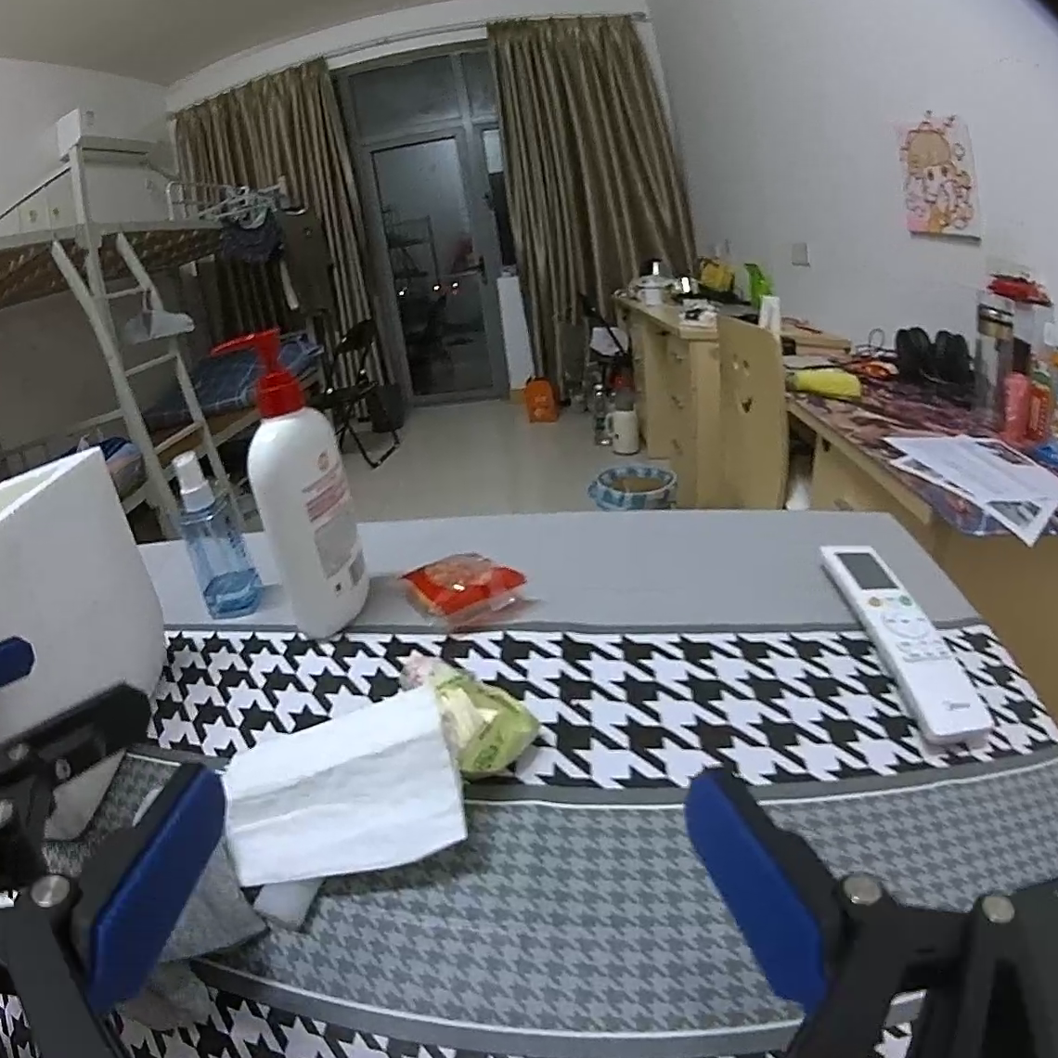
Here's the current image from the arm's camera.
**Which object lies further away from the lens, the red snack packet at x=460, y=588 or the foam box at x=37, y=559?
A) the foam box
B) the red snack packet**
B) the red snack packet

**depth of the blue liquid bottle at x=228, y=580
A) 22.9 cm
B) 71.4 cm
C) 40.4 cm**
C) 40.4 cm

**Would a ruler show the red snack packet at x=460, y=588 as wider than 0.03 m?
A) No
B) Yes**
B) Yes

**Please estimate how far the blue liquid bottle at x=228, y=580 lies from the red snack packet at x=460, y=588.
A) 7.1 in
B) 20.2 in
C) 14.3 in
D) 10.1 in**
A) 7.1 in

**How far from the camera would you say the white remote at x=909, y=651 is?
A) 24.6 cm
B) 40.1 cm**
A) 24.6 cm

